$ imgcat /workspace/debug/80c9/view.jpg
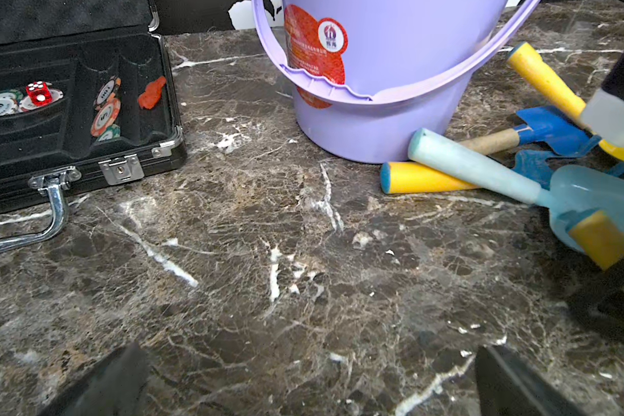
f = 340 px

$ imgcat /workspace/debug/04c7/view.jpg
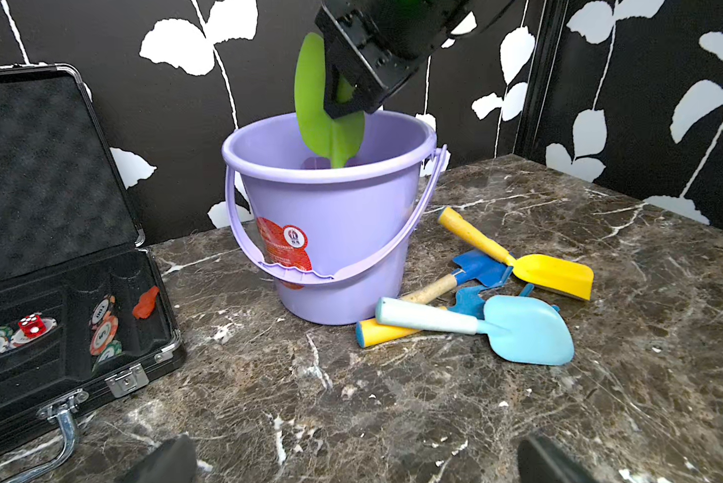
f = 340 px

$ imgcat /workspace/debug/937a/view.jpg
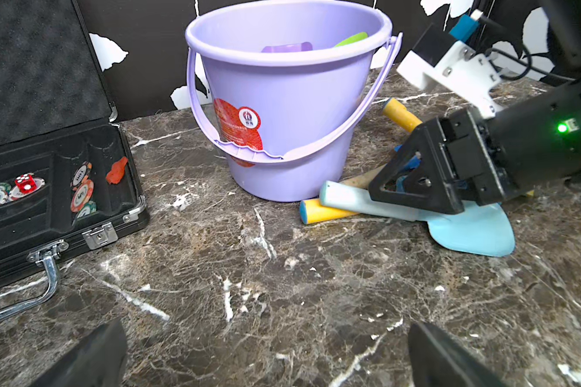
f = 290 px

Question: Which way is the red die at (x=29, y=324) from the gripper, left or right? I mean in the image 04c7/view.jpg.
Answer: left

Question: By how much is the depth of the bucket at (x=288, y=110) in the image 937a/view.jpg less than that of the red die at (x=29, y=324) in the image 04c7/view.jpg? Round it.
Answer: 0.08 m

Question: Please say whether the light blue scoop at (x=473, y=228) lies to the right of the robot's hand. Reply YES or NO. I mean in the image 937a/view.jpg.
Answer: YES

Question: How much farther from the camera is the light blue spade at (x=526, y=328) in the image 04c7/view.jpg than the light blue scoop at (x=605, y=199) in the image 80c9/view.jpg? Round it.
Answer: 0.08 m

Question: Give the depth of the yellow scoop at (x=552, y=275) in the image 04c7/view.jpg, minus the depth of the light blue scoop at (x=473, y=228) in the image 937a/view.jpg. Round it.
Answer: 0.10 m

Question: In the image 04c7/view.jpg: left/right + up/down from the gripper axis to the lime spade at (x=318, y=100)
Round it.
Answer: 0.03 m to the left, then 0.07 m up

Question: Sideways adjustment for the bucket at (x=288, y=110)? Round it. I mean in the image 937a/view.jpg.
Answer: 0.02 m to the right

